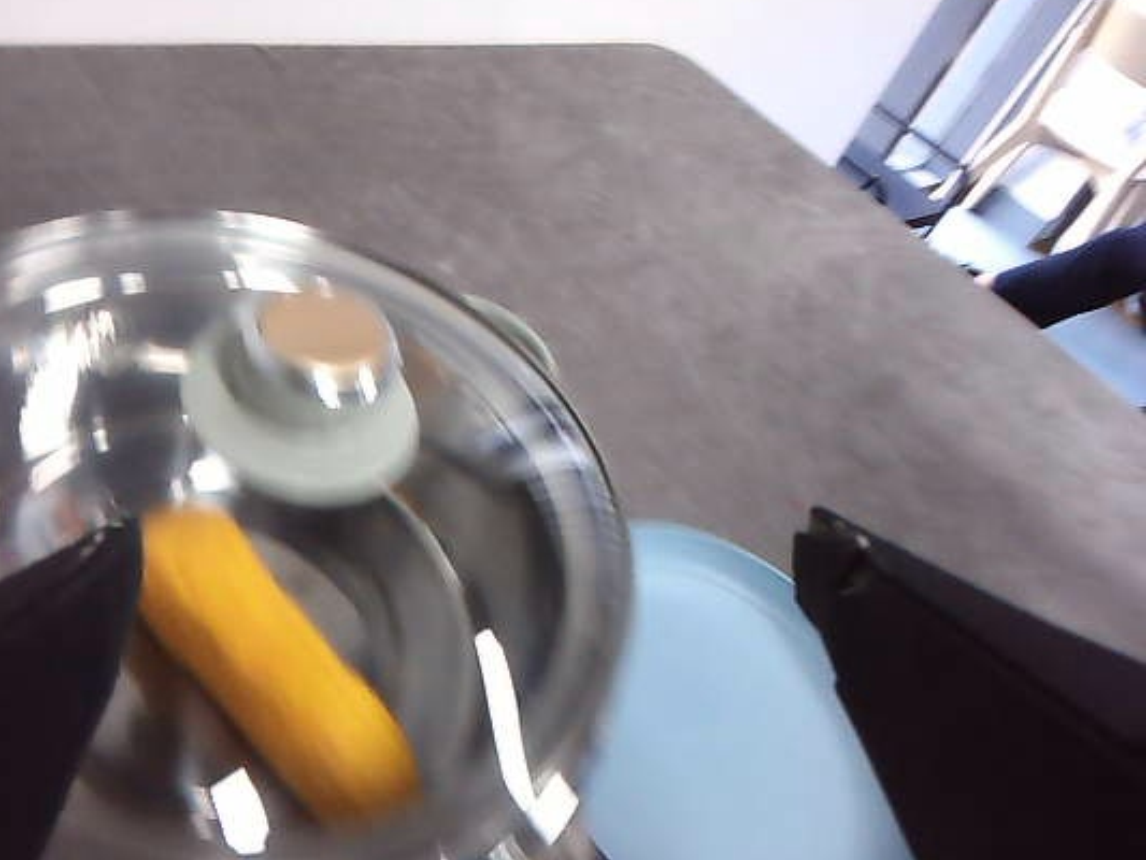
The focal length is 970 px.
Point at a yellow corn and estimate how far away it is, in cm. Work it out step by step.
Position in the image: (276, 656)
Endpoints: (149, 519), (379, 809)
Size in pixels = sqrt((379 - 149)^2 + (809 - 519)^2) = 370 px
Physical size ≈ 12.5 cm
Distance from the camera = focal length * physical size / size in pixels = 970 * 12.5 / 370 = 32.8 cm
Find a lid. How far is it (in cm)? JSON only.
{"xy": [31, 349], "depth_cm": 32.7}
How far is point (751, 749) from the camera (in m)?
0.447
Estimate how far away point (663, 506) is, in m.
0.556
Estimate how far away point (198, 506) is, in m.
0.359
